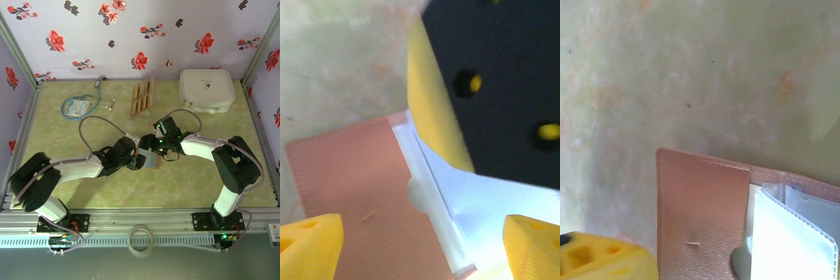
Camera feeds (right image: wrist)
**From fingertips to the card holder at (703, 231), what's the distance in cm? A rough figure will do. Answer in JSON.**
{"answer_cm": 7}

